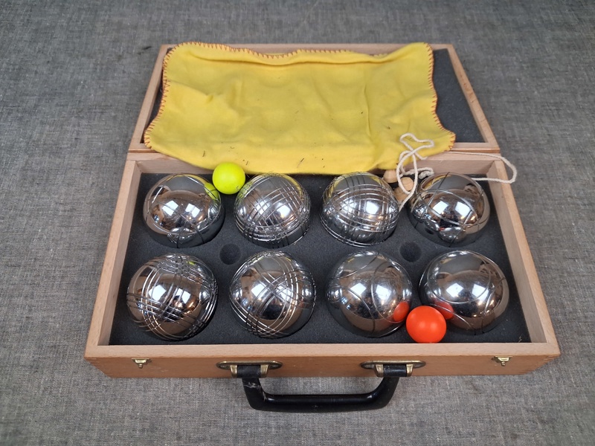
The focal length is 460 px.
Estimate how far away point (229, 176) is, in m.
0.42
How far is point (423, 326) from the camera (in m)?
0.35
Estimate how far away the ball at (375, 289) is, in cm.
39.6
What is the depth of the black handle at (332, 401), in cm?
37.8
